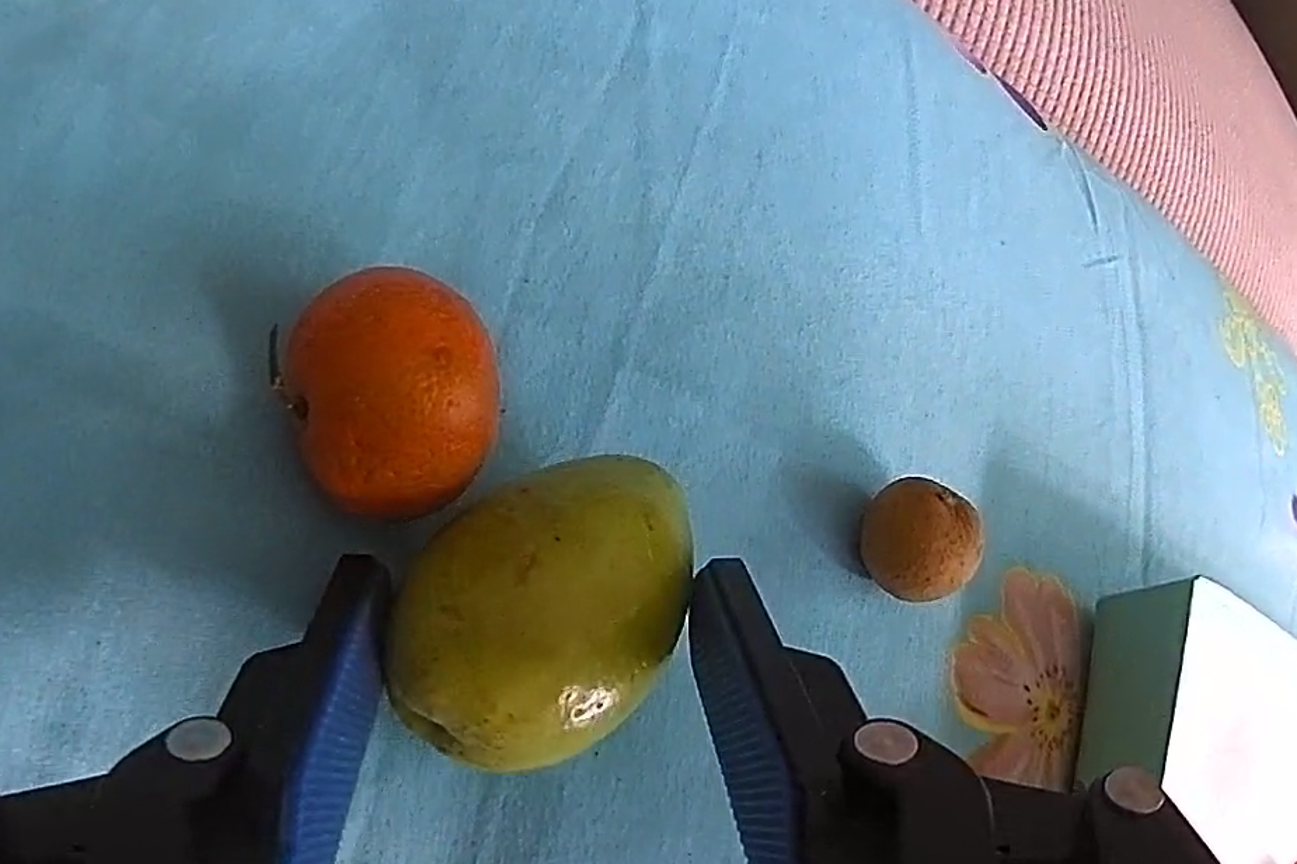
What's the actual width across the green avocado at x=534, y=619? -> 3.4 centimeters
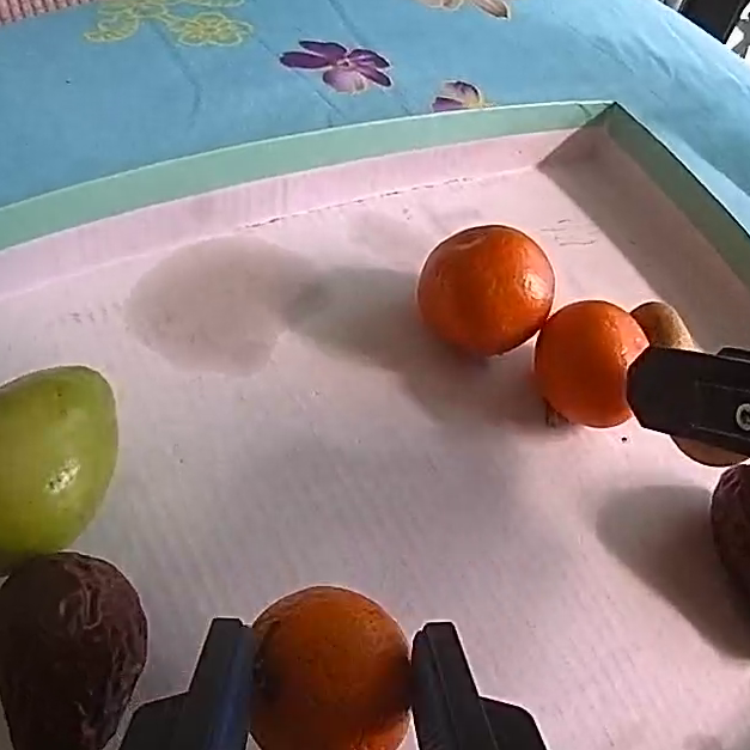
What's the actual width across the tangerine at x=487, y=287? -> 3.6 centimeters
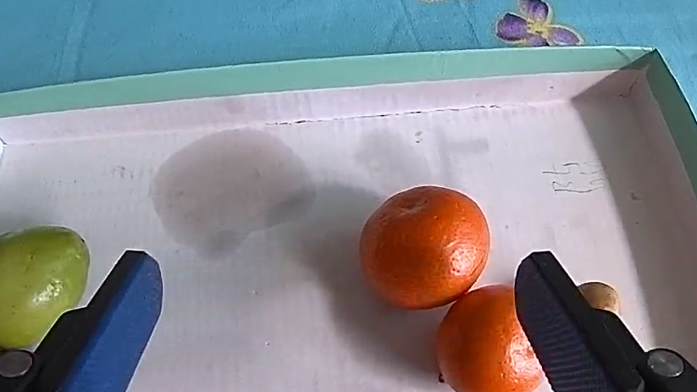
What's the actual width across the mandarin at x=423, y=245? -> 3.8 centimeters
